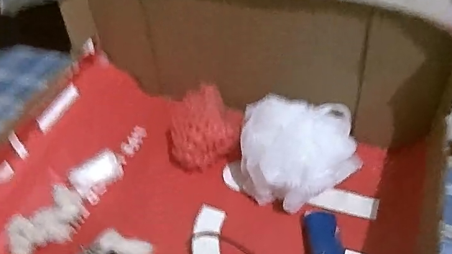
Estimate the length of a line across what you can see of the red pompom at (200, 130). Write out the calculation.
Actual span ~ 6.3 cm
Opposite edges: (182, 99), (218, 160)
Span in pixels = sqrt((218 - 182)**2 + (160 - 99)**2) = 71 px
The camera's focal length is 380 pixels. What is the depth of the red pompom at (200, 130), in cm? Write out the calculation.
Depth = focal length * actual span / span in pixels = 380 * 6.3 / 71 = 33.7 cm
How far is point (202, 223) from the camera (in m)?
0.306
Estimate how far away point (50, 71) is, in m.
0.502
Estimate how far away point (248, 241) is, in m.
0.295
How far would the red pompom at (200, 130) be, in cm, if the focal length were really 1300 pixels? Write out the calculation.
Depth = focal length * actual span / span in pixels = 1300 * 6.3 / 71 = 115.4 cm
